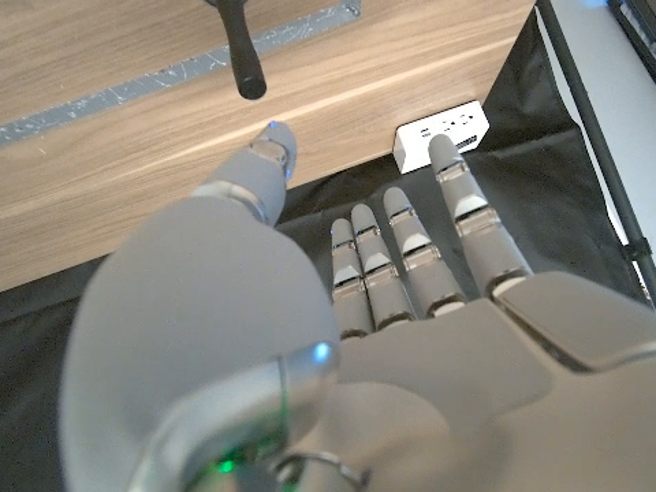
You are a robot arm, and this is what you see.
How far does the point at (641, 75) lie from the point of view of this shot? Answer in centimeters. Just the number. 116.7
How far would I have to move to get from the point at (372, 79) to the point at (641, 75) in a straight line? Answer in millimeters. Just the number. 1557
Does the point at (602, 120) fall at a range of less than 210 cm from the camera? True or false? True
